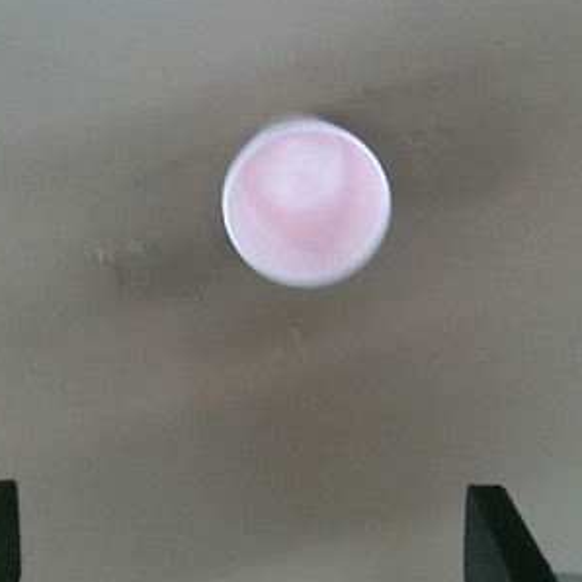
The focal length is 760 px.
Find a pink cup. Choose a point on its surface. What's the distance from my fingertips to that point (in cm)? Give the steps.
Where the fingertips would meet: at (245, 502), depth ≈ 16.4 cm
Pink cup: at (307, 192), depth ≈ 41.7 cm
Ahead = object depth - fingertip depth = 41.7 - 16.4 = 25.3 cm
Right of the fingertips ≈ 1.8 cm
Down from the fingertips ≈ -7.5 cm
Straight-line distance = √(ahead² + right² + down²) = √(25.3² + 1.8² + (-7.5)²) = 26.4 cm
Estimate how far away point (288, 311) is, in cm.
45.0
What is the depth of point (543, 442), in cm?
48.9
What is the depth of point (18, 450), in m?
0.47
